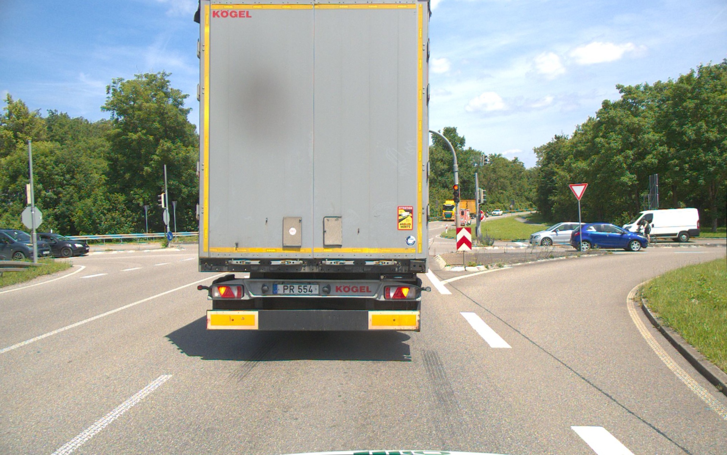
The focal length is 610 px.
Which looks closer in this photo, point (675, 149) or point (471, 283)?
point (471, 283)

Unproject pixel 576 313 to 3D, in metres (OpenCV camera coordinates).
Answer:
(3.58, 1.48, 10.55)

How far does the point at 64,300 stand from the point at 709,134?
157ft

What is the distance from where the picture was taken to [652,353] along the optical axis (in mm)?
7218

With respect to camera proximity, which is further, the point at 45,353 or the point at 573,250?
the point at 573,250

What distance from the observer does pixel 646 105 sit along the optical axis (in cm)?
5225

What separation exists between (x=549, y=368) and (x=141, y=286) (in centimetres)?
1205

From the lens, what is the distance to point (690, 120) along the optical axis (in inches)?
1913

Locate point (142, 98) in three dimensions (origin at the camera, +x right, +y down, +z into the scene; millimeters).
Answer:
(-20274, -10696, 54748)

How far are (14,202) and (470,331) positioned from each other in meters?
64.2

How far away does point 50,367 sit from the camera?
6590 mm

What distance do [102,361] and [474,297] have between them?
807cm

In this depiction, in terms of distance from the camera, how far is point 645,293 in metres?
12.3

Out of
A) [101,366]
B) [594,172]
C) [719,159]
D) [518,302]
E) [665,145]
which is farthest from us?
[594,172]

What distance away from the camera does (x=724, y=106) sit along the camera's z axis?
46.7m

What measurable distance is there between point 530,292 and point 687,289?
3.32 m

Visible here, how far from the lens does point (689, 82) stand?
5027cm

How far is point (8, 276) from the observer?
57.6ft

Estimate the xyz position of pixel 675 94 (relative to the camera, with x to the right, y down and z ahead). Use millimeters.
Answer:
(25058, -10060, 50063)

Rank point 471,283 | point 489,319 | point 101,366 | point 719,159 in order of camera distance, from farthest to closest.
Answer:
1. point 719,159
2. point 471,283
3. point 489,319
4. point 101,366

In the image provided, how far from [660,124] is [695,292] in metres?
45.1

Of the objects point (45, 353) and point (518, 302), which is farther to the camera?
point (518, 302)

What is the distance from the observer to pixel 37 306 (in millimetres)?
11865
